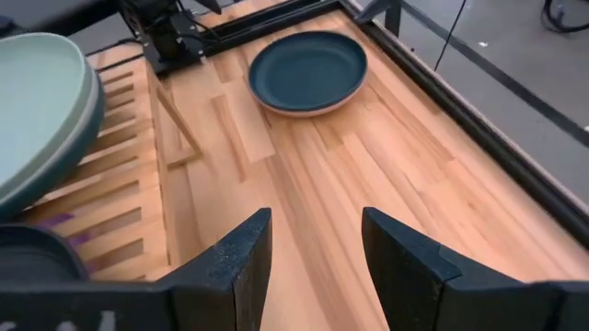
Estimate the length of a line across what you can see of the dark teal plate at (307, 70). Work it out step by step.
Real size ≈ 19.5 cm
Edge pixels: (249, 71), (365, 71)
Size in pixels = 365 - 249 = 116 px
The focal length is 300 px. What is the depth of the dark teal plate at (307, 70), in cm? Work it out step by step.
Depth = focal length * real size / size in pixels = 300 * 19.5 / 116 = 50.4 cm
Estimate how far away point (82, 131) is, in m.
0.23
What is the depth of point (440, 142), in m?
0.41
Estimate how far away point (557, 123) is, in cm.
139.4
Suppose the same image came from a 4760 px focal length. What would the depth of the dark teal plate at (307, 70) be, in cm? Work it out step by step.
Depth = focal length * real size / size in pixels = 4760 * 19.5 / 116 = 800.2 cm
